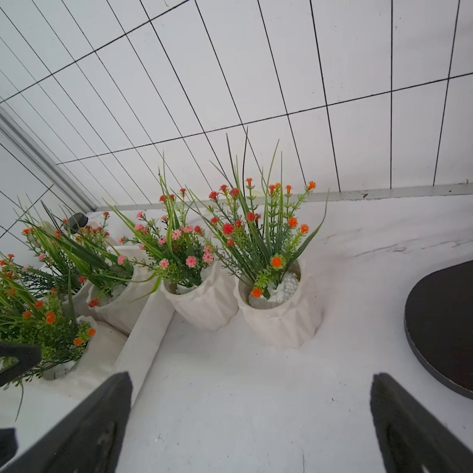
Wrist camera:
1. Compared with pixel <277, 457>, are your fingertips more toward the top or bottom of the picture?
top
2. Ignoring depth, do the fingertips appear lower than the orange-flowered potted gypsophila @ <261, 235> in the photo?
yes
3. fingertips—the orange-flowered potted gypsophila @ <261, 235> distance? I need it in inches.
6.8 inches
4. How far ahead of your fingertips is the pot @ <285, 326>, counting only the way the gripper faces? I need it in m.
0.146 metres
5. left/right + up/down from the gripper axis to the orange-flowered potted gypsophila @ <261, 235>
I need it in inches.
right by 0.4 inches; down by 1.1 inches
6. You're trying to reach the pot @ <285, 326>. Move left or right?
right
